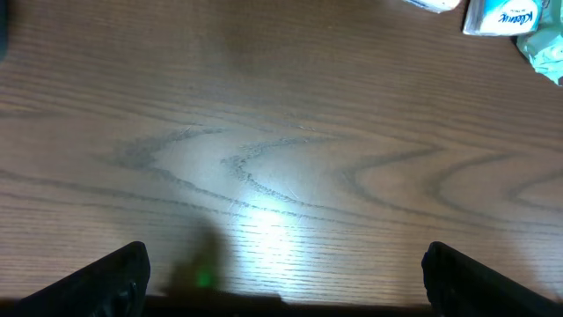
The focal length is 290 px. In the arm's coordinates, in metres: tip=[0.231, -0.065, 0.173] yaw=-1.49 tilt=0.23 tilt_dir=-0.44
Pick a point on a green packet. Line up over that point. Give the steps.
Green packet: pixel (540, 44)
Where the gripper would land: (260, 144)
Error right in the picture: about 0.229 m
Error up in the picture: about 0.091 m
Picture right, in the arm's axes = (cos(yaw), sin(yaw)) = (cos(-1.49), sin(-1.49)) = (0.081, -0.997)
Picture up, in the arm's axes = (-sin(yaw), cos(yaw)) = (0.997, 0.081)
Move = error right * picture right + error up * picture up = 0.229 * (0.081, -0.997) + 0.091 * (0.997, 0.081) = (0.109, -0.221) m
New position = tip + move = (0.231, -0.065) + (0.109, -0.221) = (0.340, -0.286) m
Distance to move = sqrt(0.109^2 + (-0.221)^2) = 0.246 m
Lined up already (within 0.02 m)? 0.246 >= 0.02, so no
